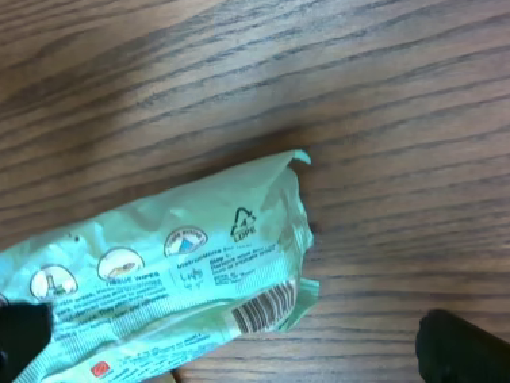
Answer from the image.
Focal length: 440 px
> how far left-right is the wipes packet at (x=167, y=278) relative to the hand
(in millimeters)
left 13
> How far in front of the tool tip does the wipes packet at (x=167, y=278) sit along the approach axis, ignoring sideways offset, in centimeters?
3
